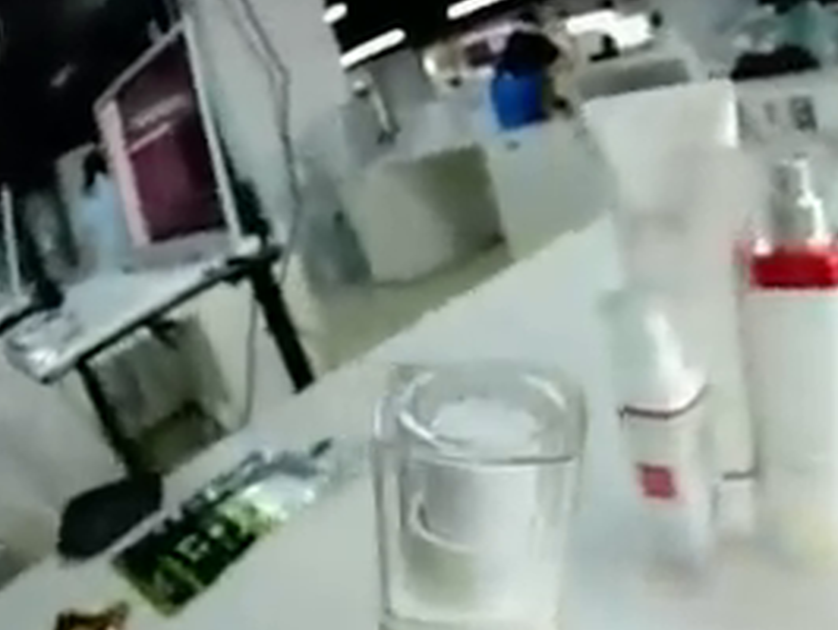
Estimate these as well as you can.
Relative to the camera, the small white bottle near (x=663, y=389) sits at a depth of 0.222 metres.
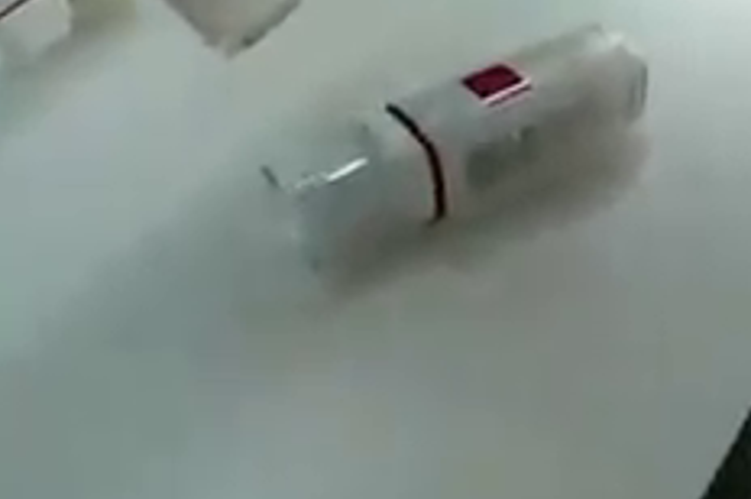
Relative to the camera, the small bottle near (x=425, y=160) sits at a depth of 0.175 metres.
